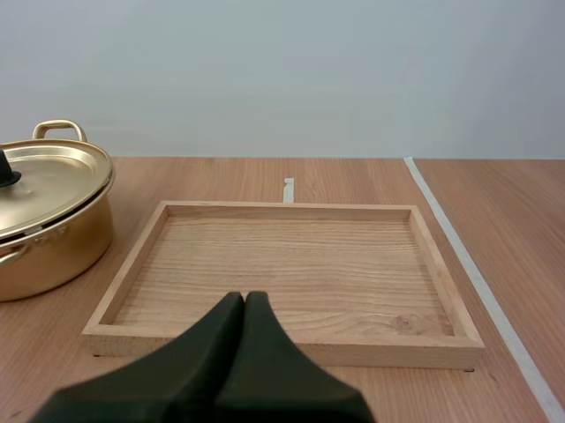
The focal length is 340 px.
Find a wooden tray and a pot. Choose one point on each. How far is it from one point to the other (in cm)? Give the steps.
Wooden tray: at (357, 282), depth: about 27.9 cm
Pot: at (56, 181), depth: about 28.8 cm
Gap in the image plane: about 26.7 cm
Depth gap = 28.8 - 27.9 = 0.9 cm
Total distance = sqrt(gap in the image plane^2 + depth gap^2) = sqrt(26.7^2 + 0.9^2) = 26.7 cm
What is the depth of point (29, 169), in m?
0.30
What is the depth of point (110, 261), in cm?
31.3
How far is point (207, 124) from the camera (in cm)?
45.6
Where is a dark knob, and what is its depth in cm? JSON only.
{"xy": [11, 176], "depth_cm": 27.6}
